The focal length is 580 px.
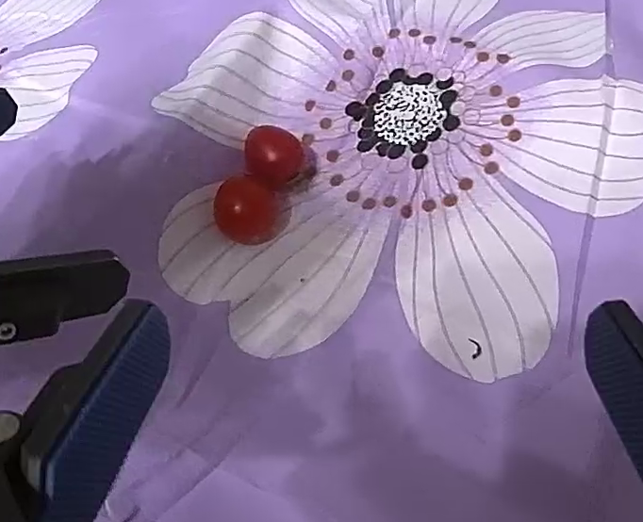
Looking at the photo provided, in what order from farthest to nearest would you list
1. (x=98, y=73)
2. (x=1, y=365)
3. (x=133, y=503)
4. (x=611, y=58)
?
(x=98, y=73) → (x=611, y=58) → (x=1, y=365) → (x=133, y=503)

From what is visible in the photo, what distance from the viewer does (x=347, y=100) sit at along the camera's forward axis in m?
0.270

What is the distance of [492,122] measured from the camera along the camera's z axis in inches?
9.90

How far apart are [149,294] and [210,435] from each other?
6.4 cm

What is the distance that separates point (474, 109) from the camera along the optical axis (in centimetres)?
25.5

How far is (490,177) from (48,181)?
21.3cm

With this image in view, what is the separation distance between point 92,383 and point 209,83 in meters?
0.200

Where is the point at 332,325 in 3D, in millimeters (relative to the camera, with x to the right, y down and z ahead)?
(4, 26, 231)

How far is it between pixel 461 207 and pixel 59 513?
0.682 feet

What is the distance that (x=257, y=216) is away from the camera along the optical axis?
0.241 meters

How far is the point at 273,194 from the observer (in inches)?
10.24

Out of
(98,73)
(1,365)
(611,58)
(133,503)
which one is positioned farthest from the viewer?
(98,73)

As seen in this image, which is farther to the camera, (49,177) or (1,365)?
(49,177)

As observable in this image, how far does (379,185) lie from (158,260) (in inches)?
4.03

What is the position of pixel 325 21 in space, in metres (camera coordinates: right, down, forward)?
(0.001, -0.123, 0.280)

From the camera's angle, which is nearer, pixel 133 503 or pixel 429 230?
pixel 133 503

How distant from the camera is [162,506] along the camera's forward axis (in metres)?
0.191

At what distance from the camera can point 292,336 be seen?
0.230m

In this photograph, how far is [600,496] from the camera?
17.4cm

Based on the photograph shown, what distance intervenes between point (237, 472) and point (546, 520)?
109 millimetres

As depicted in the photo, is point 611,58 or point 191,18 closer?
point 611,58

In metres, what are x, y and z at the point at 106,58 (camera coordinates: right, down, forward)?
(-0.127, -0.111, 0.304)

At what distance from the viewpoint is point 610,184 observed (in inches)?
9.07
